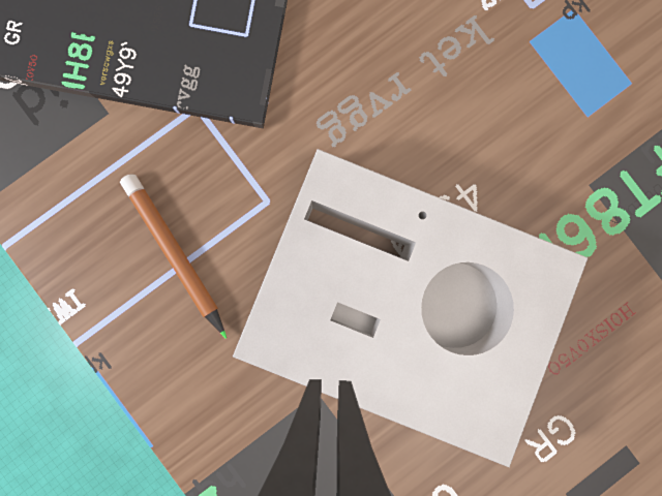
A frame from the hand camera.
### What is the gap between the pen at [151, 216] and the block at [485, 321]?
Around 0.4 in

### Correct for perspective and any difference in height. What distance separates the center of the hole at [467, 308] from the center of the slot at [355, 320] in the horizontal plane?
Around 2.4 in

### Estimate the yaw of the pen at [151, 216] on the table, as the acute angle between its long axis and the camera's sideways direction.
Around 58°

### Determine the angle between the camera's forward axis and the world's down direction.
Around 3°

